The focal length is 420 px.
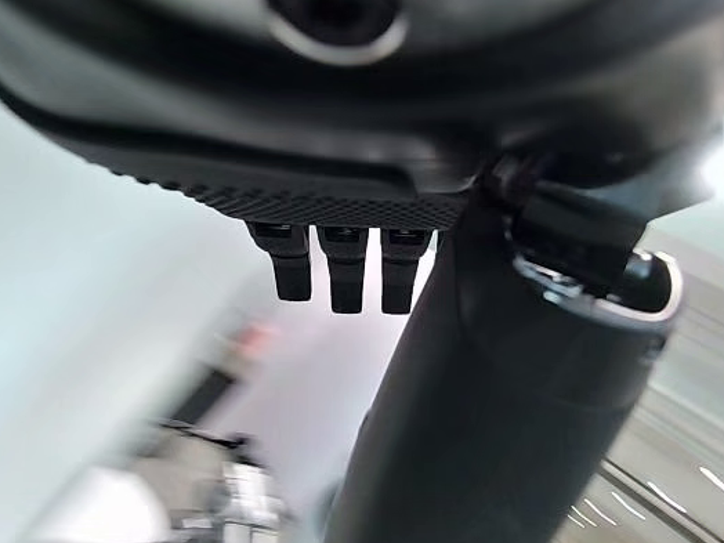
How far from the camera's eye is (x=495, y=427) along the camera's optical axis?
2.61 inches

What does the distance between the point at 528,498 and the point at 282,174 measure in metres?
0.07

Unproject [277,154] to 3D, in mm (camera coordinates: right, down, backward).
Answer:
(-12, -17, -62)

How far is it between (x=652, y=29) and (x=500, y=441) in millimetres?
59

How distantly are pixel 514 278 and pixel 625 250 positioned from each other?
0.02 metres

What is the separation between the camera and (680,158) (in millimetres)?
59

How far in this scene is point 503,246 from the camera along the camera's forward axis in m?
0.06

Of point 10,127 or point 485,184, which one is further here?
point 10,127

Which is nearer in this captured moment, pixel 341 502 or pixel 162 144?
pixel 162 144

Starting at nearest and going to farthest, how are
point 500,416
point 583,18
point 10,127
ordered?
point 583,18 < point 500,416 < point 10,127

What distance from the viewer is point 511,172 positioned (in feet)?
0.20

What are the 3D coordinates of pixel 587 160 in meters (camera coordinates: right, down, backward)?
(0.033, -0.016, -0.060)

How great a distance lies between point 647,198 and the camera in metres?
0.06

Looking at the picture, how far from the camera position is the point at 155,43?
0.05 m

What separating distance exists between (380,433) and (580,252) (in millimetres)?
47

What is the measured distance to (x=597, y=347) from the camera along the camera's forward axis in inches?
2.31

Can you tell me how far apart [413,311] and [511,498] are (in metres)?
0.04

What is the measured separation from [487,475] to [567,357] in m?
0.03

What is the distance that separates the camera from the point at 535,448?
66 mm

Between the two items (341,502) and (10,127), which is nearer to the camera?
(341,502)

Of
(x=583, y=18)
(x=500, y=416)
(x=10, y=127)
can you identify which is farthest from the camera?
(x=10, y=127)

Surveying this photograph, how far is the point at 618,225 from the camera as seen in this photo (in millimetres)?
62

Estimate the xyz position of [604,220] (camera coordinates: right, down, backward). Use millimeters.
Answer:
(37, -8, -63)
